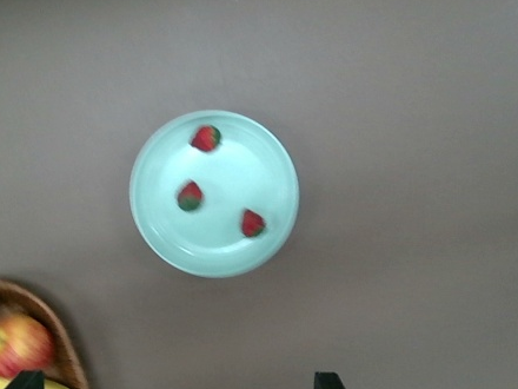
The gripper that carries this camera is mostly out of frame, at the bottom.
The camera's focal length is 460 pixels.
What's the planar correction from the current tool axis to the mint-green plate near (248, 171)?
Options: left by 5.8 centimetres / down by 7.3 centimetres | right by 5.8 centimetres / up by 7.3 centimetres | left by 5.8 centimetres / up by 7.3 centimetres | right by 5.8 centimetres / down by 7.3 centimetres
right by 5.8 centimetres / up by 7.3 centimetres
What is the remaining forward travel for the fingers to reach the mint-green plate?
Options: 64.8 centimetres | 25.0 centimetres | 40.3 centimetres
40.3 centimetres
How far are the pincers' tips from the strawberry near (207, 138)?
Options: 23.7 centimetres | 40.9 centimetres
40.9 centimetres
